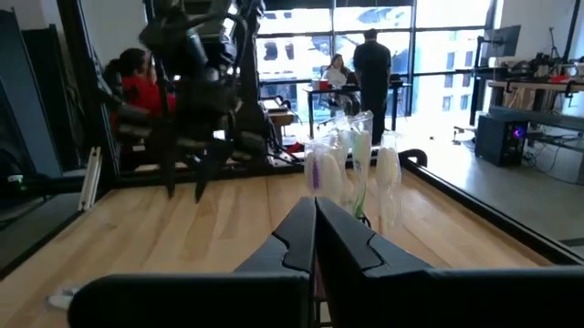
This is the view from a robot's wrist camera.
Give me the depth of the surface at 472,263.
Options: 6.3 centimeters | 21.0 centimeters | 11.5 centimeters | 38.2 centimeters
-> 38.2 centimeters
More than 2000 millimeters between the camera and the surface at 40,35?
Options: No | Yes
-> Yes
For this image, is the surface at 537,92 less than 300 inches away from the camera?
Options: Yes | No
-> Yes
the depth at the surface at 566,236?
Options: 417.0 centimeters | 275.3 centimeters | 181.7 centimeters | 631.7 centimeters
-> 181.7 centimeters
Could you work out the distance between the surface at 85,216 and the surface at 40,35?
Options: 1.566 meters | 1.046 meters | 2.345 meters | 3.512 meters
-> 3.512 meters
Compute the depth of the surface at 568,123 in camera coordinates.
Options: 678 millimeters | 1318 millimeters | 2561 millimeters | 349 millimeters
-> 2561 millimeters
